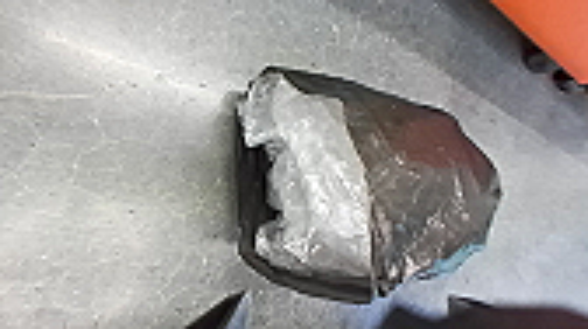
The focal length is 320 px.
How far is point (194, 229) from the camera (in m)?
0.44
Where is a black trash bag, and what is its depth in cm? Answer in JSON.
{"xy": [369, 190], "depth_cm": 26.2}
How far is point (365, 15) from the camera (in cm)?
60.4
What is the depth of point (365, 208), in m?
0.26
